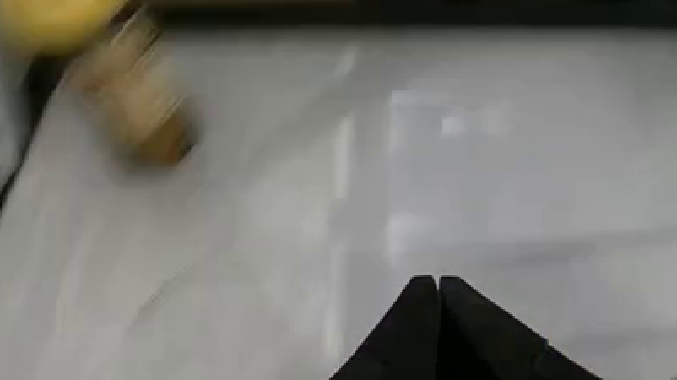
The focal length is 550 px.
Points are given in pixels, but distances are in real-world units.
The vector from pixel (608, 217) to pixel (189, 107) has a length of 23.4 cm.
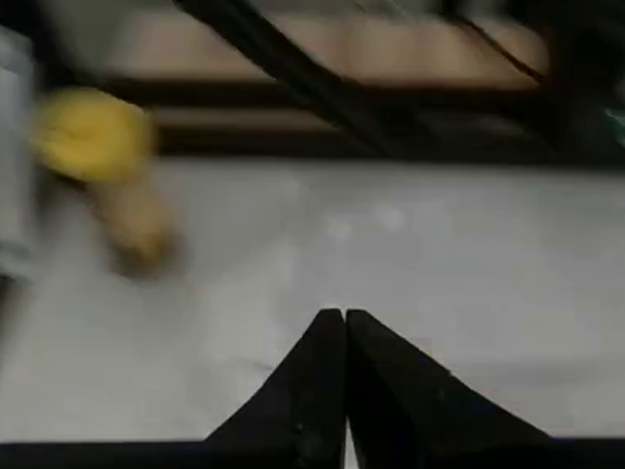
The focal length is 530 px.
The vector from pixel (168, 427) to pixel (135, 398) has a length of 2.5 cm.
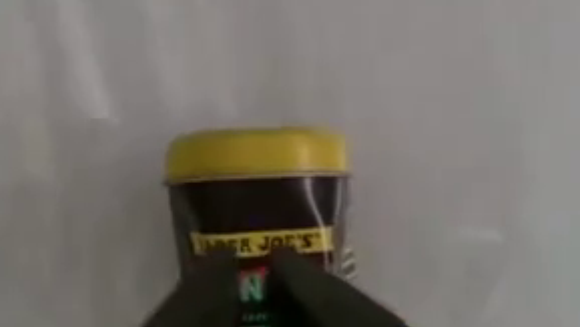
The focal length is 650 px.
The vector from pixel (496, 123) to pixel (294, 187) has a length of 10.0 cm.
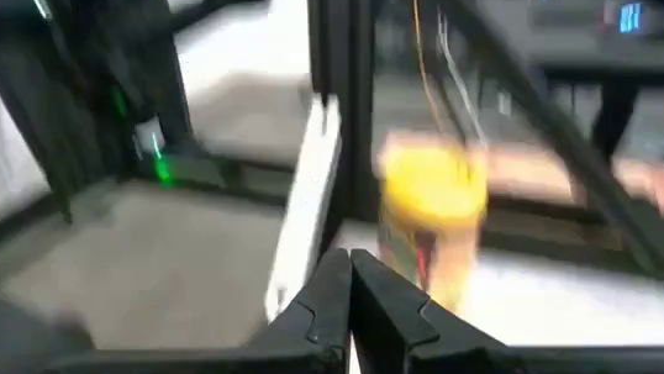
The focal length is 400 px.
The vector from pixel (542, 42) to pixel (326, 32) has a length of 51.4 cm.
